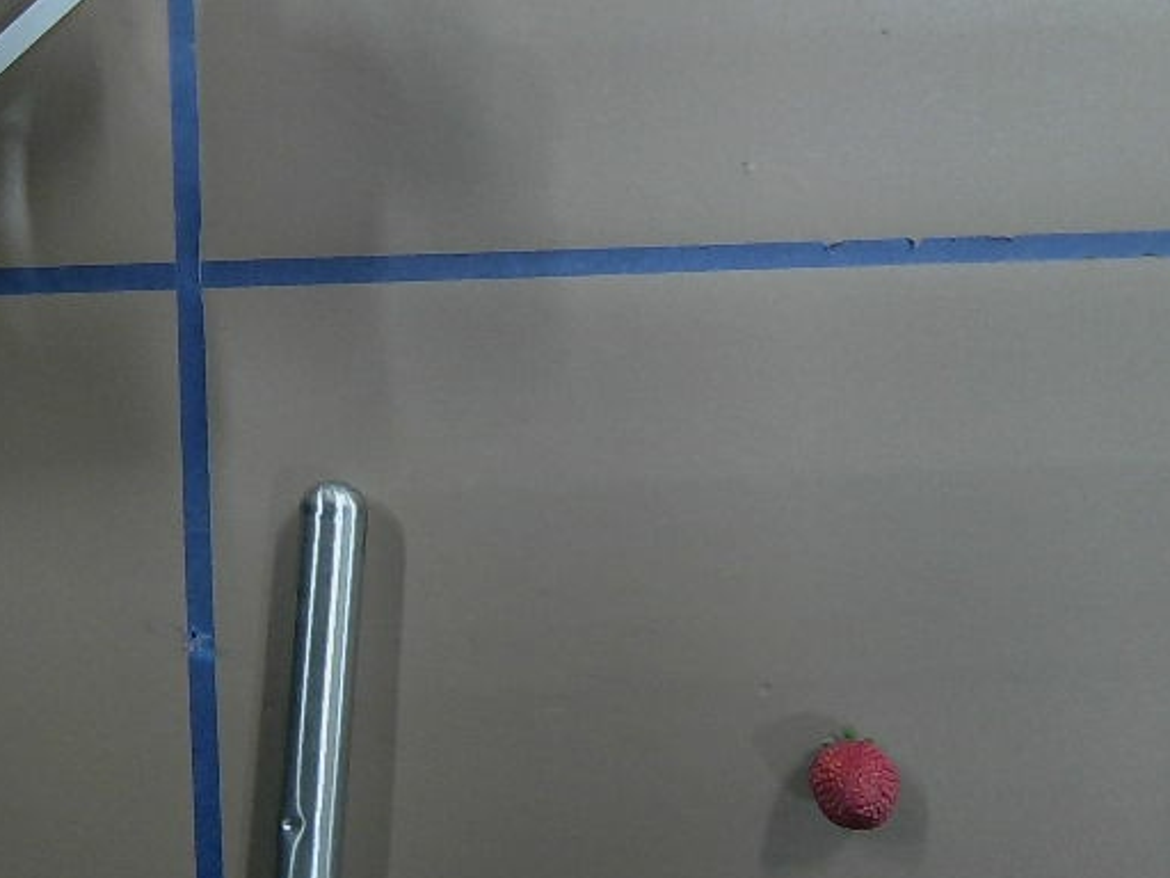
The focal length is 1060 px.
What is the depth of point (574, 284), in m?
0.388
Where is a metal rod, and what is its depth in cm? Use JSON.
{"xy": [309, 826], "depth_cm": 36.7}
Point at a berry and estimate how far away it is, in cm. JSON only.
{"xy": [853, 776], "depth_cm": 36.3}
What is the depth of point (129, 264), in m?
0.387
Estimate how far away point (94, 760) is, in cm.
38.6
